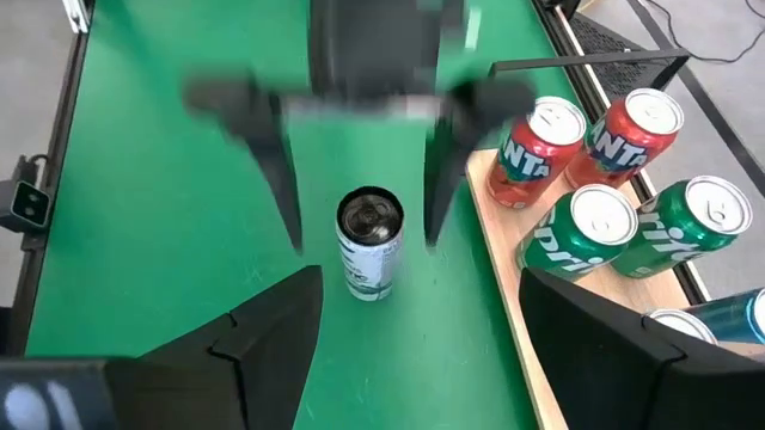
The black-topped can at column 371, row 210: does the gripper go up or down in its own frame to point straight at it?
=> Down.
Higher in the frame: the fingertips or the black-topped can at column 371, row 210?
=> The black-topped can at column 371, row 210.
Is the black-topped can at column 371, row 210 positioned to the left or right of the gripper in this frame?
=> Left.
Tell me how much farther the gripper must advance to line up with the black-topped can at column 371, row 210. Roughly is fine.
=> 0.19 m.
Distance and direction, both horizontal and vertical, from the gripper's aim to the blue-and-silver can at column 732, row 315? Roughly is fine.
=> Right 0.24 m / down 0.11 m.
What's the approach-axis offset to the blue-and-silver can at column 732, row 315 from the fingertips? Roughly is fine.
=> 0.14 m.
